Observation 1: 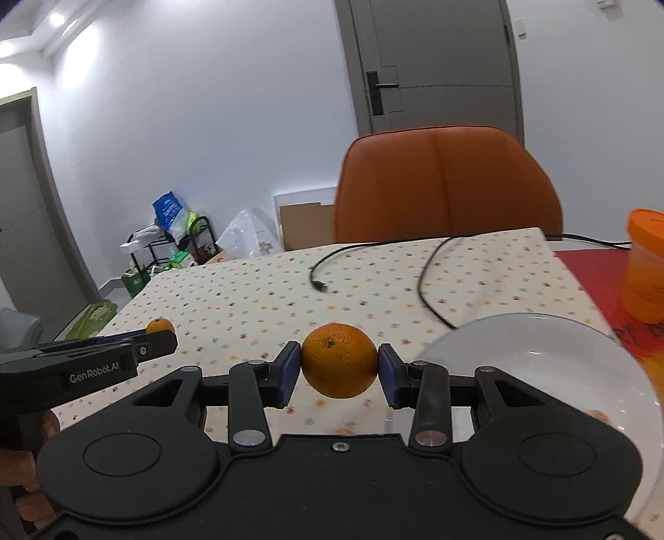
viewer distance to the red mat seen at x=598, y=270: 31 centimeters.
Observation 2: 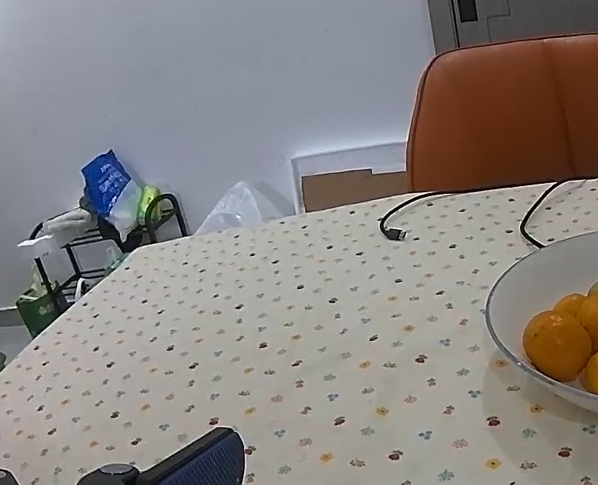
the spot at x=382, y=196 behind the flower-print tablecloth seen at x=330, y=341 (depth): 137 centimeters.
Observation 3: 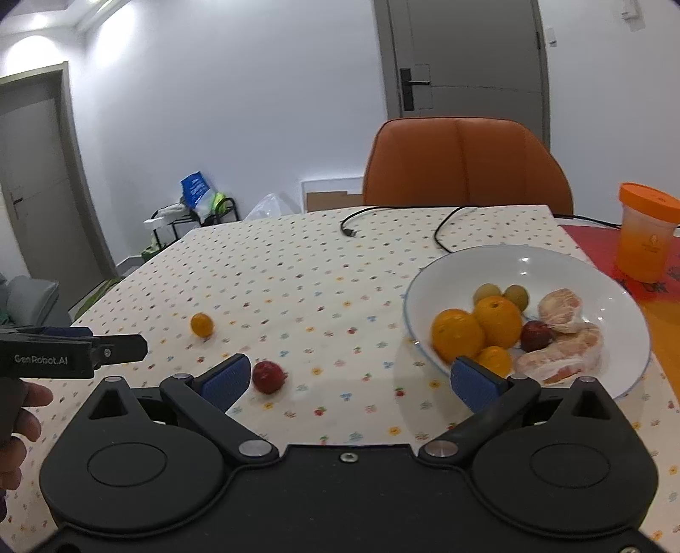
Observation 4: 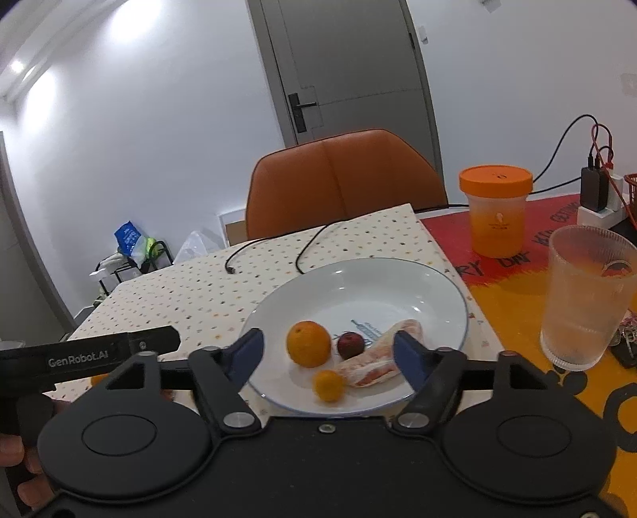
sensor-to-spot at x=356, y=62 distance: 134 centimeters.
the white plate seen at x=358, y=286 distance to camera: 32 centimeters.
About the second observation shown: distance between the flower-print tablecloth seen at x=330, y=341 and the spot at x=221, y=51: 161 centimeters.
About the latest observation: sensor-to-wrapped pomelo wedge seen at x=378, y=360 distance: 22 centimeters.
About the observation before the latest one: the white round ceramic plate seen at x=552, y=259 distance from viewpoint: 26 centimeters.
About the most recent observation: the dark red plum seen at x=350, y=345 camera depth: 24 centimeters.
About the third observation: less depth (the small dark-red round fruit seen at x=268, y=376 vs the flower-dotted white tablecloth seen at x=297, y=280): The small dark-red round fruit.
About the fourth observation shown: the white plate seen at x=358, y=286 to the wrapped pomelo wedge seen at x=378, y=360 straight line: 12 centimeters.
